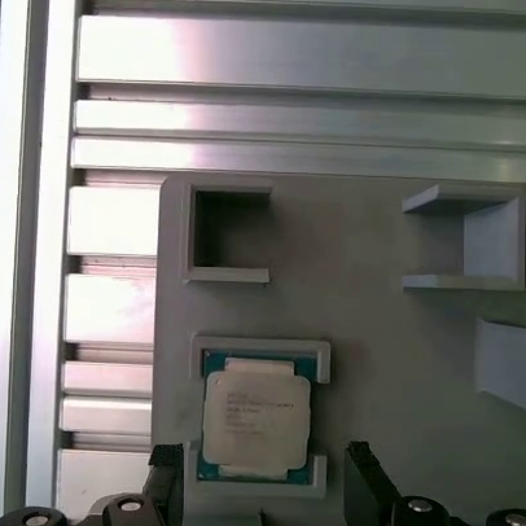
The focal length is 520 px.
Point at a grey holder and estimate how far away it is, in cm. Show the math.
Location: (490, 211)
Opposite edges: (463, 288), (464, 187)
Apparent size = √((464 − 463)² + (288 − 187)²) = 101 px
Physical size ≈ 3.7 cm
Depth = focal length × physical size ÷ apparent size = 520 × 3.7 ÷ 101 = 19.0 cm
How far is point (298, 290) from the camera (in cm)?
22.6
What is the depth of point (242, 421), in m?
0.210
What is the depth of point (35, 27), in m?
0.238
